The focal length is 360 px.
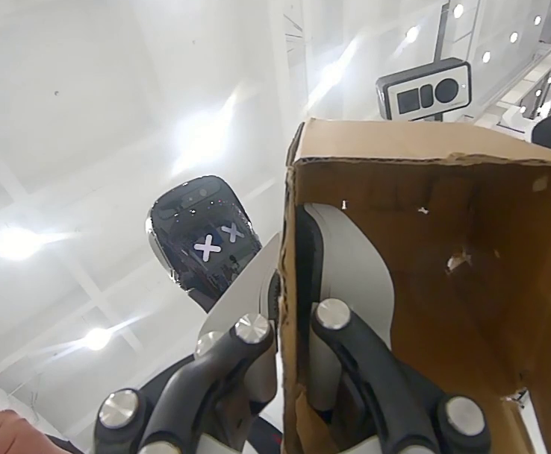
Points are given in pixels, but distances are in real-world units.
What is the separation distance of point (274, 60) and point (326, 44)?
75.7cm

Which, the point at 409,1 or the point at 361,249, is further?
the point at 409,1

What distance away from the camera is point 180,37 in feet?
11.414

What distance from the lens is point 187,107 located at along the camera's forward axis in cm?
378.4

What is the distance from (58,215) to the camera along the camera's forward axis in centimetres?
361.0

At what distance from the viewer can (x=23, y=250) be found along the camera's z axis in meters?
3.578

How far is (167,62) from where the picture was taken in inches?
138.91

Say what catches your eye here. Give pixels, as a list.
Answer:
- open carton [467, 300]

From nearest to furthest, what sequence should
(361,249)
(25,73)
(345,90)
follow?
(361,249) → (25,73) → (345,90)

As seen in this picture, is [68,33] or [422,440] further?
[68,33]

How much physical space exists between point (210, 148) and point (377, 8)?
2761 mm

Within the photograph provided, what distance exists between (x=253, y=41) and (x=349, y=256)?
4.232 m

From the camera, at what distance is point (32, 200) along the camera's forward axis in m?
3.446

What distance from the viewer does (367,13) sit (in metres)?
4.367

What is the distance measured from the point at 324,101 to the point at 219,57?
151.2 centimetres

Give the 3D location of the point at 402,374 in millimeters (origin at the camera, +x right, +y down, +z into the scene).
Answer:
(28, 32, 76)

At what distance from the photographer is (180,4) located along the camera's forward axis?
3358mm

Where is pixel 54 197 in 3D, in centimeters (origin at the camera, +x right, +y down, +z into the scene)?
(-217.0, -29.8, 353.0)
